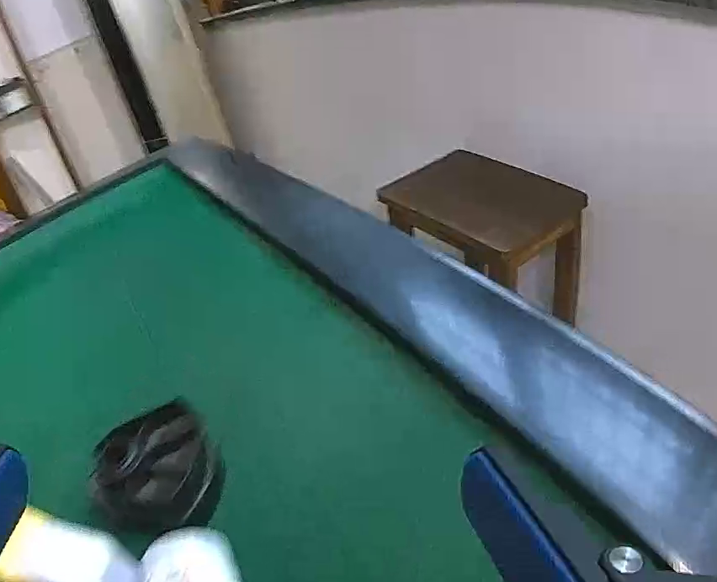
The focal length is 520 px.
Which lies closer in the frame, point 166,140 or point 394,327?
point 394,327

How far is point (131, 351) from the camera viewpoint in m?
0.314

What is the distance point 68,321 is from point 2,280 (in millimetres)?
185

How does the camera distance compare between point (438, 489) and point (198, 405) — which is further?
point (198, 405)

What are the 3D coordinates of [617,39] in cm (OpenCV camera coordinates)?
(44.2, -39.4, 69.5)

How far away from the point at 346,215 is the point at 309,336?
12.8cm

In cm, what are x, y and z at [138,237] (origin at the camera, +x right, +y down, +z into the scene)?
(-20.9, -5.2, 46.1)

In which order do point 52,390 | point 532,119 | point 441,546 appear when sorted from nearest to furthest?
point 441,546, point 52,390, point 532,119

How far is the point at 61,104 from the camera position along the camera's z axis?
1.815 meters

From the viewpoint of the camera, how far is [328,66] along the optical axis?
1.375m

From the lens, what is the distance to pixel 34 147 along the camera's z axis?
178.6cm

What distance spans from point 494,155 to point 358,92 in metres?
0.467

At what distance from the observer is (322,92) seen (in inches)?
57.55

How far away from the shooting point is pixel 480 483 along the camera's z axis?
10.4 centimetres

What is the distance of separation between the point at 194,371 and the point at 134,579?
147 mm

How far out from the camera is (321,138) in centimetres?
160.1

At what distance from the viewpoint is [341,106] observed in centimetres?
143.3

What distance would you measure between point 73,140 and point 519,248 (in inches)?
74.82

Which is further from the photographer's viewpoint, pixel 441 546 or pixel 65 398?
pixel 65 398

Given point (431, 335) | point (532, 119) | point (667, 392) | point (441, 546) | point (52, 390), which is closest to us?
point (441, 546)

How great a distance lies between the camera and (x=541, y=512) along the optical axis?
8.6cm

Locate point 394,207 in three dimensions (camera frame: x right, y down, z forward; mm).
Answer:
(74, -166, 1031)

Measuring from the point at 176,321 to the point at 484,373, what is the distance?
20.7cm
